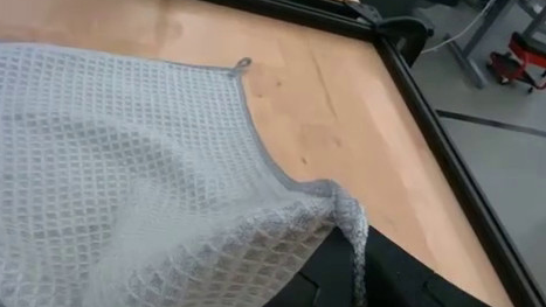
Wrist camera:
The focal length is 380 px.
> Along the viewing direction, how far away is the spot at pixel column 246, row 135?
33.2cm
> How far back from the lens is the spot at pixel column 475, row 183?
37.3cm
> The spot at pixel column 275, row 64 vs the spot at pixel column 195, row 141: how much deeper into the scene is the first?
13.4cm
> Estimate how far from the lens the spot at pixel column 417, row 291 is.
6.3cm
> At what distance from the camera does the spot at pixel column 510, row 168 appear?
209.1cm
